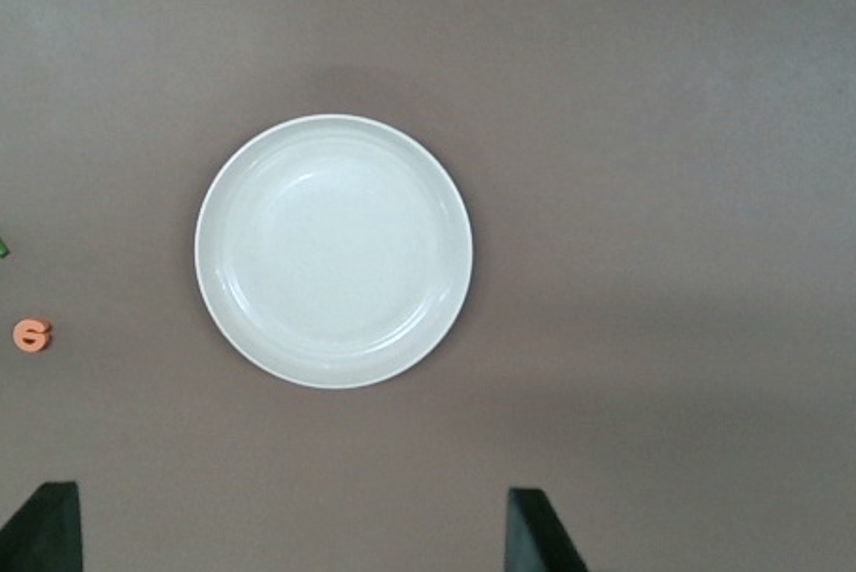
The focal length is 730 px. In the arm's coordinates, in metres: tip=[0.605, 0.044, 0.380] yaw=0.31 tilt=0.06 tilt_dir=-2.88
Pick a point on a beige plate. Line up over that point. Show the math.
Beige plate: pixel (334, 250)
Spot straight below the gripper: (357, 262)
Error right in the image ≈ -0.017 m
Error up in the image ≈ 0.010 m
Image right, in the arm's axes = (cos(yaw), sin(yaw)) = (cos(0.31), sin(0.31)) = (0.952, 0.305)
Image up, in the arm's axes = (-sin(yaw), cos(yaw)) = (-0.305, 0.952)
Move = error right × image right + error up × image up = -0.017 × (0.952, 0.305) + 0.010 × (-0.305, 0.952) = (-0.019, 0.004) m
Goal = tip + move = (0.605, 0.044) + (-0.019, 0.004) = (0.586, 0.048) m
Distance to move = √((-0.019)² + 0.004²) = 0.019 m
Lined up before moving (within 0.02 m)? 0.019 < 0.02, so yes
